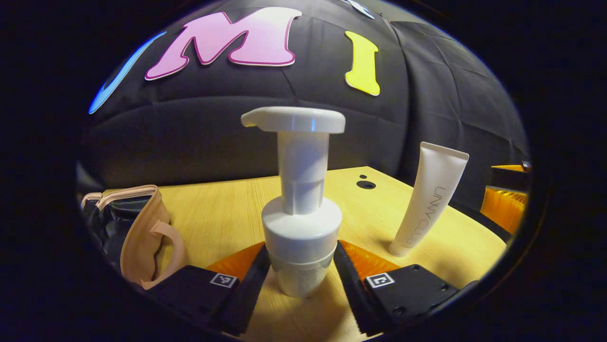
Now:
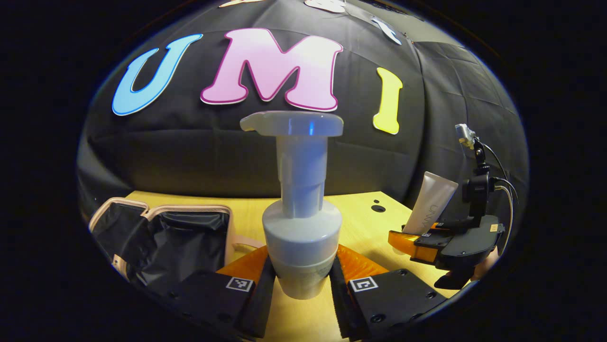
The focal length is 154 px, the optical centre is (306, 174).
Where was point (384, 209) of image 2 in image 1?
[374, 185]
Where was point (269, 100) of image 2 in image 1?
[209, 63]
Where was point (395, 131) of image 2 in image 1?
[376, 92]
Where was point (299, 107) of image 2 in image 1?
[245, 64]
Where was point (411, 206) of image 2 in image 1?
[410, 183]
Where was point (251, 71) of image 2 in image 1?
[195, 42]
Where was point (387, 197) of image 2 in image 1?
[376, 172]
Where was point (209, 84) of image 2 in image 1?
[155, 64]
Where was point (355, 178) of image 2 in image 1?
[332, 149]
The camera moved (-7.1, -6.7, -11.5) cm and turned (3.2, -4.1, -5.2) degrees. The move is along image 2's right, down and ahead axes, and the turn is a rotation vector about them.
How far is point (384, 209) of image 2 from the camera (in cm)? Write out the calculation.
Match in image 1: (374, 185)
Lens distortion: too large to triangulate
Estimated depth ≈ 49.6 cm
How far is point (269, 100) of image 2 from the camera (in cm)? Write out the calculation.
Match in image 1: (209, 63)
Lens distortion: too large to triangulate
Estimated depth ≈ 33.7 cm
